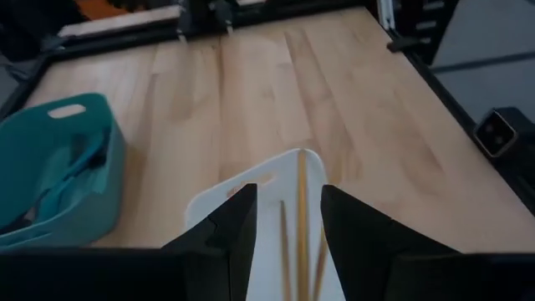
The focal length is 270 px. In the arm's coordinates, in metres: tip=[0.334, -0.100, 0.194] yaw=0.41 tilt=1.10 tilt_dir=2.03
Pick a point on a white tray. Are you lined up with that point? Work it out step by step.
White tray: pixel (277, 170)
Where the gripper would land, going straight down: below the image
Error right in the image: about -0.015 m
Error up in the image: about 0.118 m
Image right, in the arm's axes = (cos(yaw), sin(yaw)) = (cos(0.41), sin(0.41)) = (0.917, 0.399)
Image up, in the arm's axes = (-sin(yaw), cos(yaw)) = (-0.399, 0.917)
Move = error right * image right + error up * image up = -0.015 * (0.917, 0.399) + 0.118 * (-0.399, 0.917) = (-0.061, 0.102) m
Target = tip + move = (0.334, -0.100) + (-0.061, 0.102) = (0.273, 0.002) m
Length of the move = sqrt((-0.061)^2 + 0.102^2) = 0.119 m
Lined up (within 0.02 m)? 0.119 >= 0.02, so no
